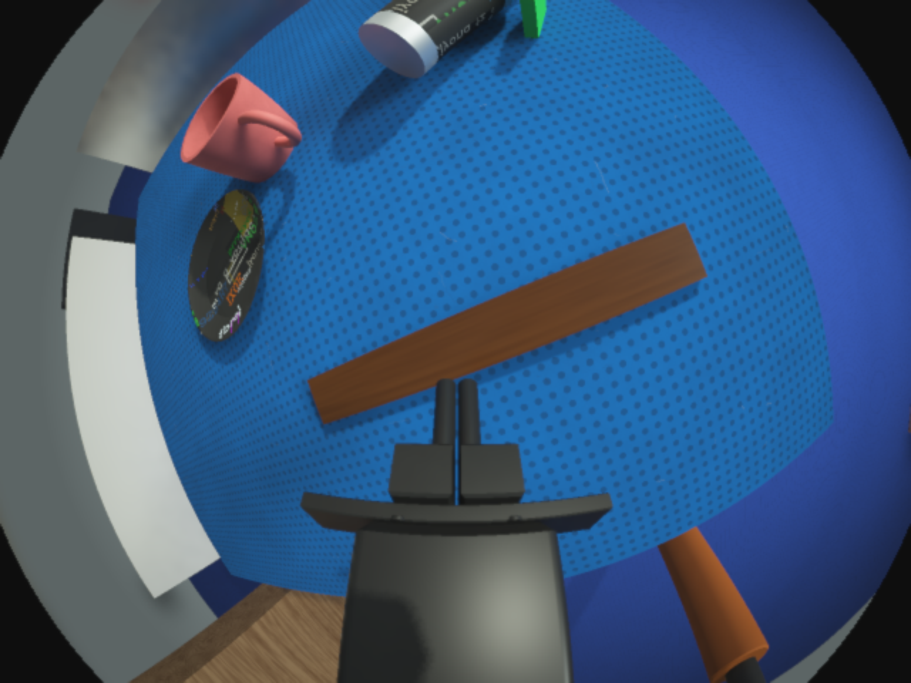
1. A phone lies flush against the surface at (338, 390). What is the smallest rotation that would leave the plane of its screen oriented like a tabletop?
~0°
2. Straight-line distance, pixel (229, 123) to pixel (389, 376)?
~9 in
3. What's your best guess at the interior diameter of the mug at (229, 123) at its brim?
~3 in
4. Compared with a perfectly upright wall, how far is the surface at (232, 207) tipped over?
~59°
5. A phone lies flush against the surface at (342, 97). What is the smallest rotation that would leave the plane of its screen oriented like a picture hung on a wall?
~90°
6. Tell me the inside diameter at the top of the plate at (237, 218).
~5 in
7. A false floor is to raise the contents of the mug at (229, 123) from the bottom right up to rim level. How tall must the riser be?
~3 in
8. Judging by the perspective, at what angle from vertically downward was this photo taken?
~15°
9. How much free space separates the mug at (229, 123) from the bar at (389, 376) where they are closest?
~7 in
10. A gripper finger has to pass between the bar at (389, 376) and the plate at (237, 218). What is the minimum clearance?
~3 in
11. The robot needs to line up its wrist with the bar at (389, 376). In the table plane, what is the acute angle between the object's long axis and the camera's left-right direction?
~22°
